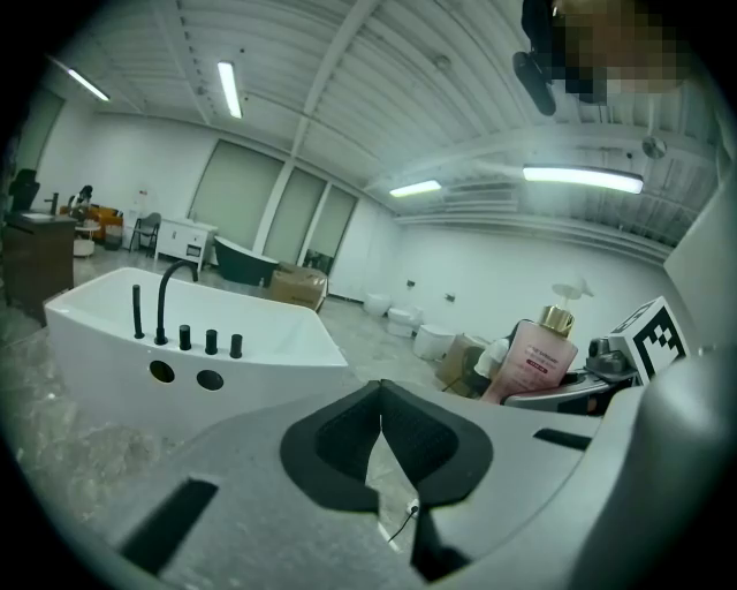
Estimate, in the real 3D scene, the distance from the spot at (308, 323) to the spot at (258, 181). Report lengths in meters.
3.78 m
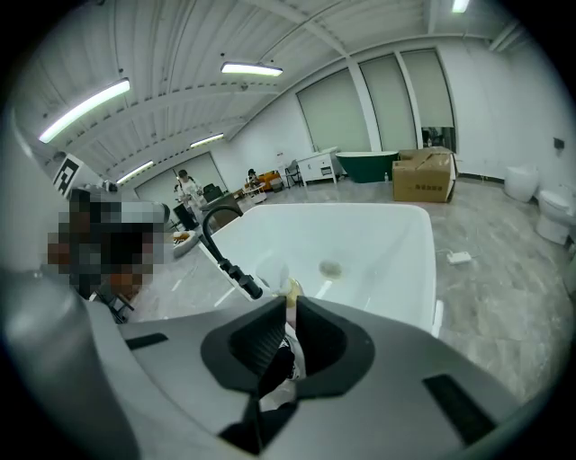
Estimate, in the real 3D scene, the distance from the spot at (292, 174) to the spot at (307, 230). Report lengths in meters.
3.47 m
